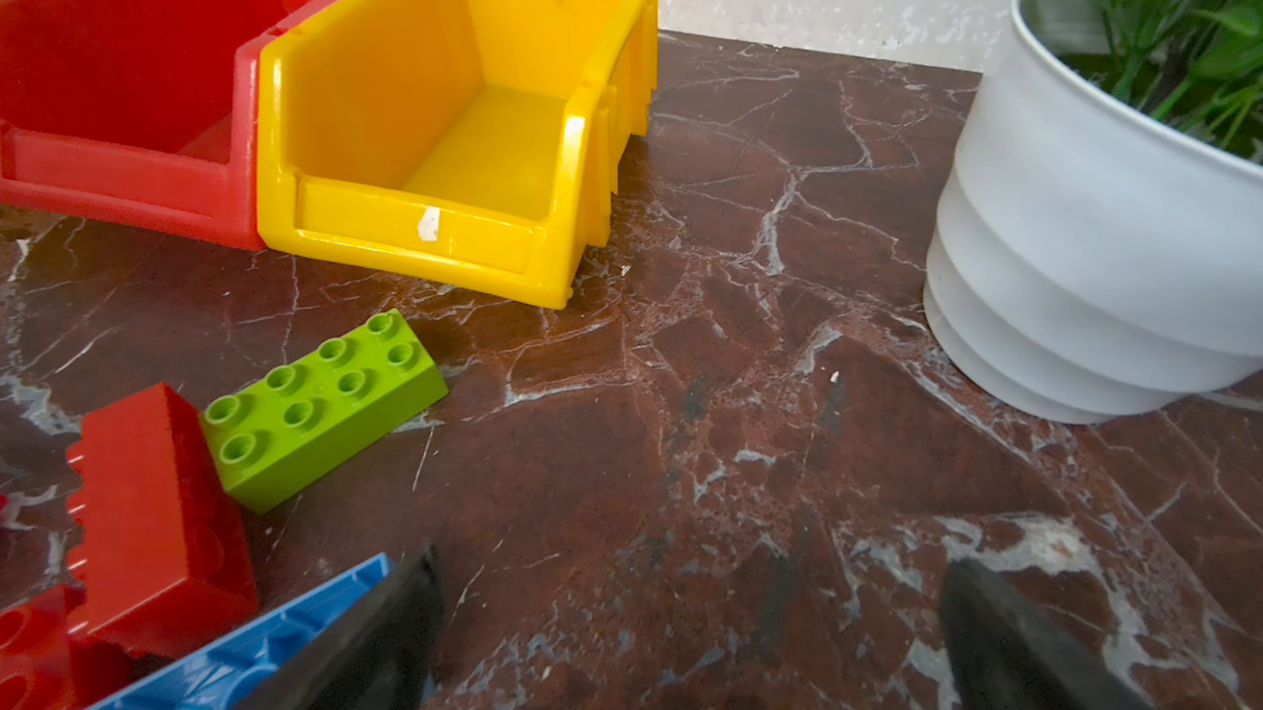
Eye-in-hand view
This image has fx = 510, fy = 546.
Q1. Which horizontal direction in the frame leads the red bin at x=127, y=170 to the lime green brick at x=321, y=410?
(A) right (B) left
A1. A

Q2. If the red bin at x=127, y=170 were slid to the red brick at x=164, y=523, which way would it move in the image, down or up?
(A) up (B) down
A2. B

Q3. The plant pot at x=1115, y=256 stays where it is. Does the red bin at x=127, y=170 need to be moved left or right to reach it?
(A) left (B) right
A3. B

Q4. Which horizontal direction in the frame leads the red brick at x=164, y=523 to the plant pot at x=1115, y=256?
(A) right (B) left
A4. A

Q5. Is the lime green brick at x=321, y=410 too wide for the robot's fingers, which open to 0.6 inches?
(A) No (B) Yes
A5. B

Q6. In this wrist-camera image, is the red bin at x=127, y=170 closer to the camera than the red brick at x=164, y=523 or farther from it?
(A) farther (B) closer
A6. A

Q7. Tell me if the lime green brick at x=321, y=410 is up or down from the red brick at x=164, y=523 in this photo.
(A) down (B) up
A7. B

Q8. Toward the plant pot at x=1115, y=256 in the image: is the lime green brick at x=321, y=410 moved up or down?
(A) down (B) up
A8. B

